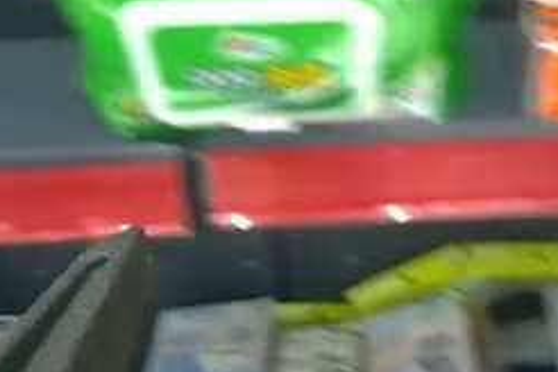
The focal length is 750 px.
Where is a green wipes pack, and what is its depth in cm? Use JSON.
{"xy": [273, 17], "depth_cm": 34.1}
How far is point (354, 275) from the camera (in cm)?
84.2
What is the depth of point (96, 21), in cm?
34.7
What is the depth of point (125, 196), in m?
0.406
